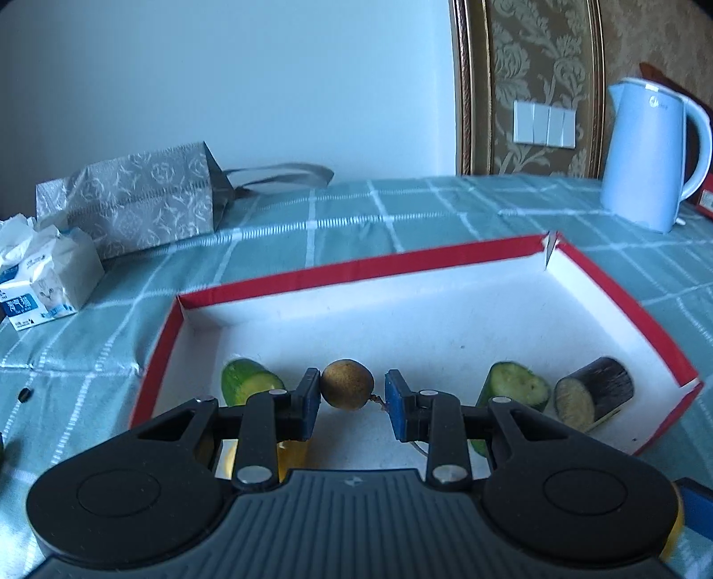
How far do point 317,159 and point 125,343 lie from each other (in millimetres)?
530

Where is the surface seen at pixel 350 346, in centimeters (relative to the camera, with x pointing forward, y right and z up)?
(21.3, -0.2, -3.2)

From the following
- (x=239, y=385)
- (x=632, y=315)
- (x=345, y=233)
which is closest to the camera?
(x=239, y=385)

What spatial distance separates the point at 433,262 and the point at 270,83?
53.2cm

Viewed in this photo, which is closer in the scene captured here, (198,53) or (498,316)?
(498,316)

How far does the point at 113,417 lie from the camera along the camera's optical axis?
169 millimetres

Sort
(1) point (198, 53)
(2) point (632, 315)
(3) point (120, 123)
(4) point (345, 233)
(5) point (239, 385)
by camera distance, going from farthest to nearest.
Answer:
1. (3) point (120, 123)
2. (1) point (198, 53)
3. (4) point (345, 233)
4. (2) point (632, 315)
5. (5) point (239, 385)

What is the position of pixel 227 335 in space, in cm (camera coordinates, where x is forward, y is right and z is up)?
(22.9, -9.2, -2.8)

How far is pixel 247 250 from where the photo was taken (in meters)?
0.347

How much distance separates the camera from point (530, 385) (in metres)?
0.137

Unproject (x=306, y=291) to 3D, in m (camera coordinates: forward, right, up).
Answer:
(0.243, -0.034, 0.004)

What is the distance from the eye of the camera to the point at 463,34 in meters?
0.437

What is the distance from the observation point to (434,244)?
33.2 cm

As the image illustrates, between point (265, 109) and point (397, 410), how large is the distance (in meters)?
0.642

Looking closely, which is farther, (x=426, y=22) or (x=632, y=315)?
(x=426, y=22)

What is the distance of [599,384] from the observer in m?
0.129

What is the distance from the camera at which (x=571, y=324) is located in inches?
8.30

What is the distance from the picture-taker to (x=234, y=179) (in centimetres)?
47.3

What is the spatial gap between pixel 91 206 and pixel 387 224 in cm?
39.1

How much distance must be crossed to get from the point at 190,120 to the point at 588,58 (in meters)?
0.888

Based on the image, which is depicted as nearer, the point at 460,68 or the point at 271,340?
the point at 271,340

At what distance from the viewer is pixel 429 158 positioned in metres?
0.657

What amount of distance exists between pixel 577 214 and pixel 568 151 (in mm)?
341
